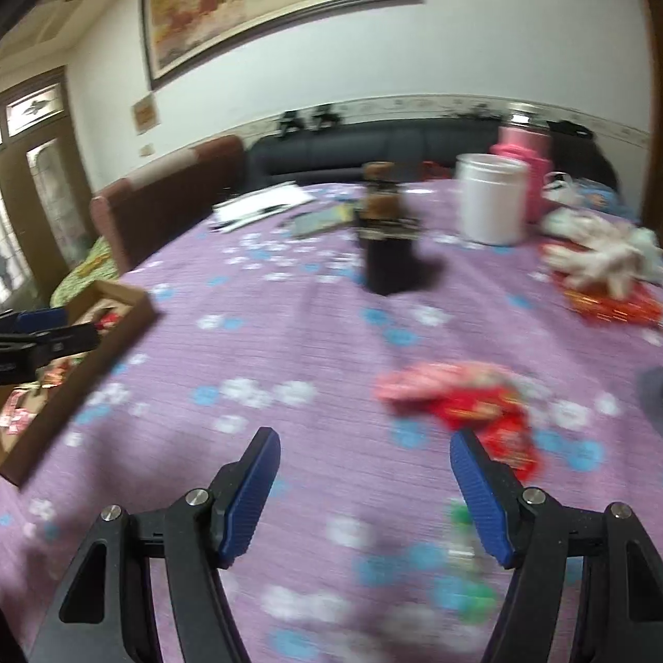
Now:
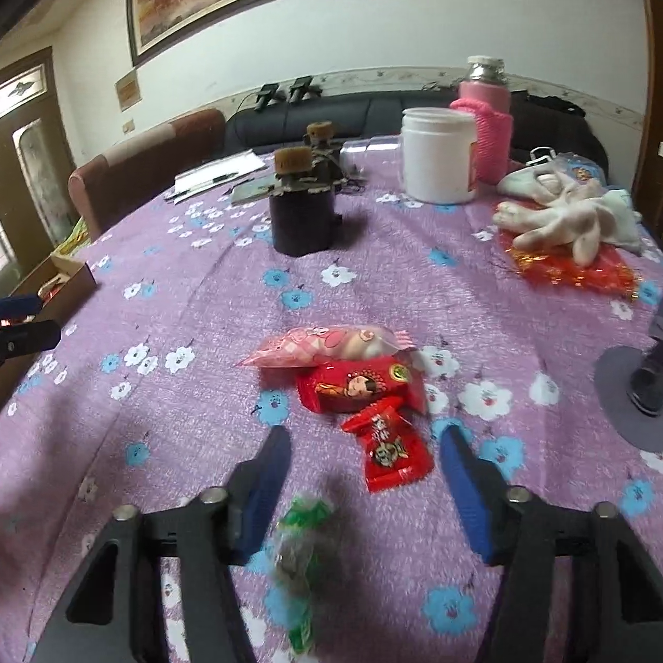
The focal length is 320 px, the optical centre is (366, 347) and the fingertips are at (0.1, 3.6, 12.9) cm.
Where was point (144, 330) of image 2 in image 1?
[240, 363]
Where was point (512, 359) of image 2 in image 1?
[581, 382]
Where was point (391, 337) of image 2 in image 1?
[497, 370]
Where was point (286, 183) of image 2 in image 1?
[379, 229]
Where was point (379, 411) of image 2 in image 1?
[503, 428]
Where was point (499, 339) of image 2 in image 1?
[569, 366]
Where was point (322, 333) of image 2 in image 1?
[450, 369]
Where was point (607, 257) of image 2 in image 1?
[638, 292]
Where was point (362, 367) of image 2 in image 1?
[484, 395]
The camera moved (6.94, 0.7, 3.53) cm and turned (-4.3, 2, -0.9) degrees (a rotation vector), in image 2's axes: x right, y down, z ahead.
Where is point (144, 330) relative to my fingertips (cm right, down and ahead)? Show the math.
Match in image 1: (240, 363)
Lens distortion: too large to triangulate
Estimated depth ~ 22.1 cm
Right of the camera ~ -18.6 cm
Down from the camera ~ -1.4 cm
From the fingertips = (right, down, depth) - fingertips = (-18.6, -1.4, 22.1) - (0.1, 3.6, 12.9) = (-18.7, -5.0, 9.2) cm
Is that point where the fingertips would close? no
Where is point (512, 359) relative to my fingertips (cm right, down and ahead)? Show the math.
Match in image 1: (581, 382)
Lens distortion: too large to triangulate
Estimated depth ~ 15.9 cm
Right of the camera ~ 7.9 cm
Down from the camera ~ 0.6 cm
From the fingertips = (right, down, depth) - fingertips = (7.9, 0.6, 15.9) - (0.1, 3.6, 12.9) = (7.8, -3.0, 3.0) cm
Is that point where the fingertips would close? no
